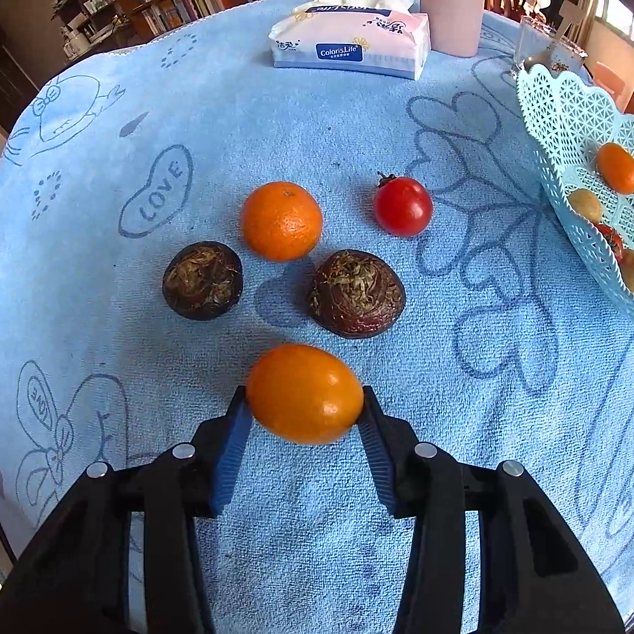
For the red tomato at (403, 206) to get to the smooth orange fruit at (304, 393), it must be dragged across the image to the left.
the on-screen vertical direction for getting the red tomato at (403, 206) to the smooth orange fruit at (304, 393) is down
